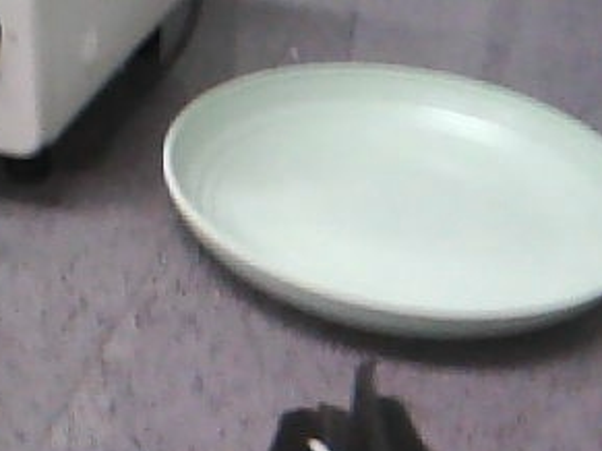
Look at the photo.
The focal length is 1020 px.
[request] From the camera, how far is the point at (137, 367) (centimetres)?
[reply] 33.1
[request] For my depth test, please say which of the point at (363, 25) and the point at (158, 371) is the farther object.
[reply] point at (363, 25)
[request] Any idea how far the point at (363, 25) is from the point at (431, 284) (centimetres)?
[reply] 26.9
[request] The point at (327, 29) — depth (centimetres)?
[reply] 59.2
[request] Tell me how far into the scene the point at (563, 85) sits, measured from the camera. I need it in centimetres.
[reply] 55.9
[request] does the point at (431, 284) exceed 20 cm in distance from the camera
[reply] yes
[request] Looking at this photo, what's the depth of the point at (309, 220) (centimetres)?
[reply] 40.6
